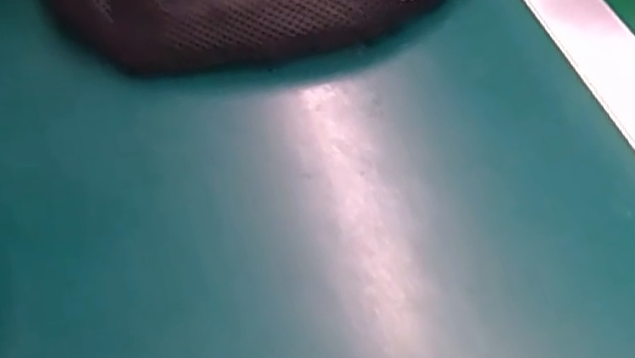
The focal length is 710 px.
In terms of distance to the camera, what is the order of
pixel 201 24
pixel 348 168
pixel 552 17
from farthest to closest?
pixel 552 17, pixel 201 24, pixel 348 168

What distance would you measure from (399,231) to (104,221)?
0.138 m

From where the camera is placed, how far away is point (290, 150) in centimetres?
35.8

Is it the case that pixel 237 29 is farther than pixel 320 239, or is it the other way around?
pixel 237 29

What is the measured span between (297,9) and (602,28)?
208 mm

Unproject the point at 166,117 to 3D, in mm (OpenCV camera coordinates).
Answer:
(-80, -33, 374)

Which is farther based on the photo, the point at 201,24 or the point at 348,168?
the point at 201,24

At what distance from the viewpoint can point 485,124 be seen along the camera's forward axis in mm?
405

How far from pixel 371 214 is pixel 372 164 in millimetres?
31

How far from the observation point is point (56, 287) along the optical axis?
32.5 cm

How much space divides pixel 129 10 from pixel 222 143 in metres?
0.095

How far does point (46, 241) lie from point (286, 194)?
0.113 metres

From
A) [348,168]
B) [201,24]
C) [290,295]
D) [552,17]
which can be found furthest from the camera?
[552,17]

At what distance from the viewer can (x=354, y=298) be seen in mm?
308

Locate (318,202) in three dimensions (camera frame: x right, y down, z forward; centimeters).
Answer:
(0.0, 1.1, 33.8)

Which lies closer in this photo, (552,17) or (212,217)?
(212,217)

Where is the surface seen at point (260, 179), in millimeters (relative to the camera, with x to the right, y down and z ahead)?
(-28, 0, 349)

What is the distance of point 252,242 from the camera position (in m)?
0.330

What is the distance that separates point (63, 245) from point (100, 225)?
0.018 meters

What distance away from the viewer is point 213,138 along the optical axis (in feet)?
1.201

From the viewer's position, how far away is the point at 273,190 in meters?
0.345

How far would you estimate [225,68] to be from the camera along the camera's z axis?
39.3 cm

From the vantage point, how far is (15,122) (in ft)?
1.227
